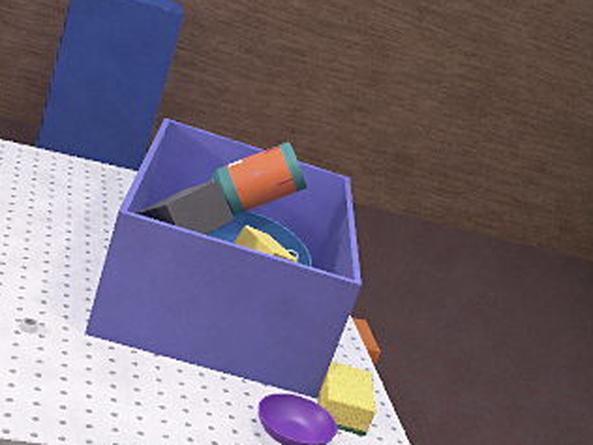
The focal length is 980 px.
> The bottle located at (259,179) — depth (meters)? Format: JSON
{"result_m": 1.33}
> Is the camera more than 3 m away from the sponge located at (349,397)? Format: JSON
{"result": false}
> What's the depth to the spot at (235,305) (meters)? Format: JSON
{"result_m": 1.20}
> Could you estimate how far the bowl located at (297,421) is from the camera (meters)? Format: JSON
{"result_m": 1.17}
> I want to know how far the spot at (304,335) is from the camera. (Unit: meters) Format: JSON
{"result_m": 1.21}
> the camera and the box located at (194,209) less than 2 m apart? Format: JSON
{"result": true}
